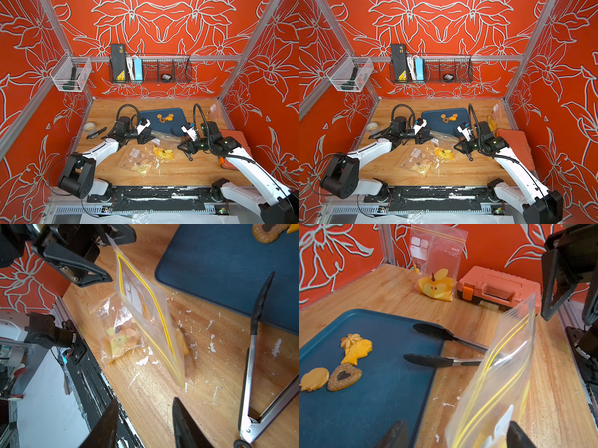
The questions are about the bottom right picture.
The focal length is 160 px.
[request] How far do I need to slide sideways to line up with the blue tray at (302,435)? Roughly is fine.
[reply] Left 22 centimeters
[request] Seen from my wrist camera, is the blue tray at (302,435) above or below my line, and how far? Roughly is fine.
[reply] Down 12 centimeters
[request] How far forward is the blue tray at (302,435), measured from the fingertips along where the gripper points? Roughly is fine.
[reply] 8 centimeters
